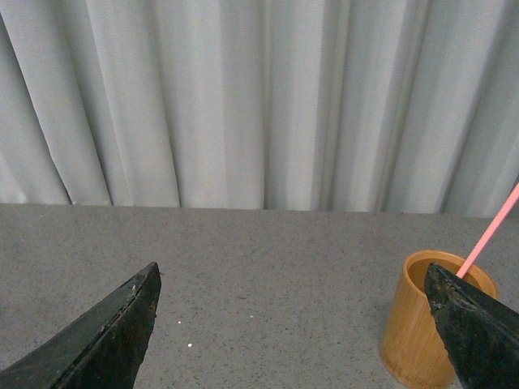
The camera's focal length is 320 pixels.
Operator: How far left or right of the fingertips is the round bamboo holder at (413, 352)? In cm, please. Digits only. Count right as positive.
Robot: 14.7
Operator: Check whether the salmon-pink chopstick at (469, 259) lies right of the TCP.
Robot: yes
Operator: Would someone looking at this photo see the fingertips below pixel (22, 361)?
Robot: no
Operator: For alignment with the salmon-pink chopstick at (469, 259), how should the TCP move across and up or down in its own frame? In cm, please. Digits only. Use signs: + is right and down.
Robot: [19.3, 13.5]
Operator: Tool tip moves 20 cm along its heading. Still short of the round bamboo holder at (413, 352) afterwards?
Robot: no
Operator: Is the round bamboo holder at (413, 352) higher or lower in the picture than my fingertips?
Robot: lower
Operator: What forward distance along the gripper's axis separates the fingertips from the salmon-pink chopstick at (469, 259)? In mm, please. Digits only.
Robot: 161
